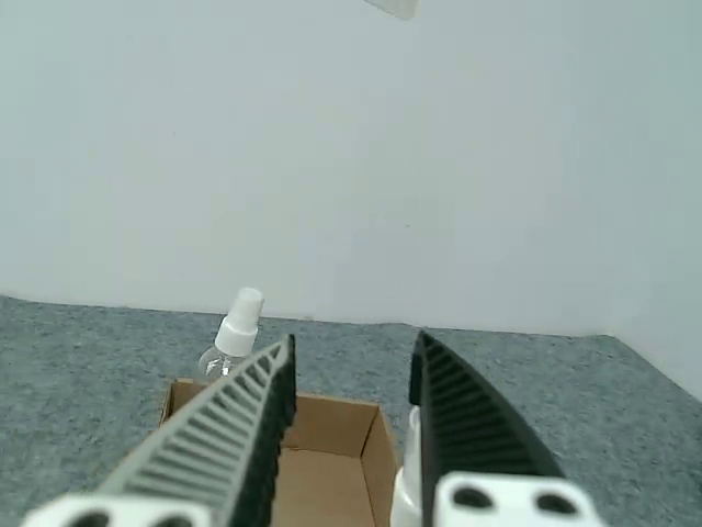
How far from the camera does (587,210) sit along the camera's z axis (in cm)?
72.6

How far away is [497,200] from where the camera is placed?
675 mm

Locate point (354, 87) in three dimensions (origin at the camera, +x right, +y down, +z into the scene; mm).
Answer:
(6, -198, 537)

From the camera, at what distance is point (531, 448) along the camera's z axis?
85 millimetres

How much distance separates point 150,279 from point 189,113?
0.20 meters

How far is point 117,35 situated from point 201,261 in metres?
0.25

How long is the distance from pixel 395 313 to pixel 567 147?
0.32 m

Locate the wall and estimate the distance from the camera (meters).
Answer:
(330, 165), 0.573 meters

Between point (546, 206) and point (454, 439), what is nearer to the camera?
point (454, 439)

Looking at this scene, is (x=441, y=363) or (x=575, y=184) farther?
(x=575, y=184)

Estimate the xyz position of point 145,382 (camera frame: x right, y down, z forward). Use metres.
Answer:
(-0.192, 0.105, 0.466)

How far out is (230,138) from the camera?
525 mm

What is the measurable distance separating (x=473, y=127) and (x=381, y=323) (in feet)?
0.94

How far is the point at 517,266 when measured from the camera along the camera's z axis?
0.74m

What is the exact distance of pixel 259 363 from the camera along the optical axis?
4.54 inches

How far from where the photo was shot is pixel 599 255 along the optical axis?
77.1 cm

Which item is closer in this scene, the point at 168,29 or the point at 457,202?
the point at 168,29

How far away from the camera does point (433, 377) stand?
0.360 feet
